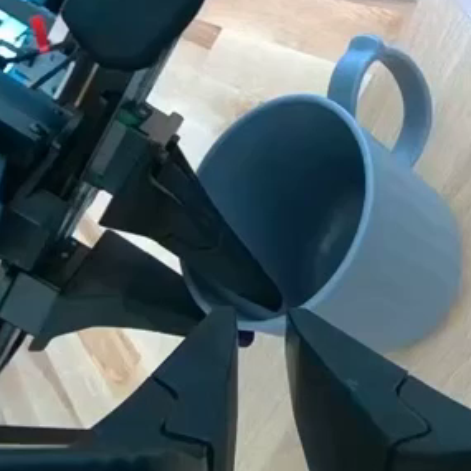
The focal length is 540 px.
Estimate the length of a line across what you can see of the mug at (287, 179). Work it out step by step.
Actual span: about 10.0 cm
Opposite edges: (200, 166), (446, 205)
Apparent span = sqrt((446 - 200)^2 + (205 - 166)^2) = 249 px
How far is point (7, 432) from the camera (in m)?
0.265
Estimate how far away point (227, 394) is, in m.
0.071
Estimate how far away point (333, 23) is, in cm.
38.4
